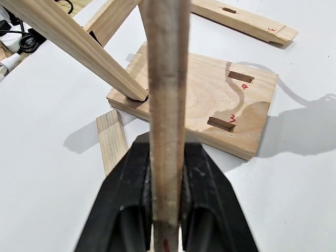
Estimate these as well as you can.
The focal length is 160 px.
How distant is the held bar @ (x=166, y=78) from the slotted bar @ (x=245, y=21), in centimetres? around 35.9 centimetres
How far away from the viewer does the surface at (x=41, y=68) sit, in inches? around 13.6 inches
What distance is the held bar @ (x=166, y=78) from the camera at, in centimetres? around 4.9 centimetres
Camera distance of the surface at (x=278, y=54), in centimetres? around 29.4 centimetres
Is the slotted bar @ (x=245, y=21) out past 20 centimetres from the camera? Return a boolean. true
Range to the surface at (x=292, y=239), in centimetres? around 18.1 centimetres
